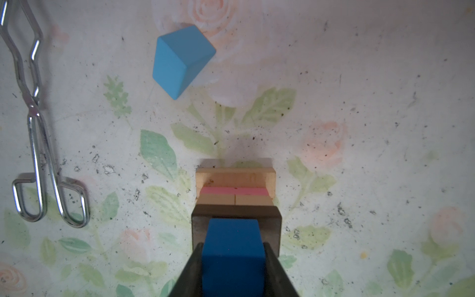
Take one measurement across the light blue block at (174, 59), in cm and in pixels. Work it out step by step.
Physical size ~ 5.4 cm
Opposite edges: (156, 81), (199, 31)
Size in the image = sqrt((199 - 156)**2 + (81 - 31)**2) = 66 px
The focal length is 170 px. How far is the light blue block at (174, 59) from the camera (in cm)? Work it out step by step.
Depth = focal length * physical size / size in the image = 170 * 5.4 / 66 = 13.9 cm
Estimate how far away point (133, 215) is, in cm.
18.1
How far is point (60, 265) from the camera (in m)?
0.198
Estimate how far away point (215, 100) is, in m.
0.154
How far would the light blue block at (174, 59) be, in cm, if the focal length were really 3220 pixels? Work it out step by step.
Depth = focal length * physical size / size in the image = 3220 * 5.4 / 66 = 263.5 cm
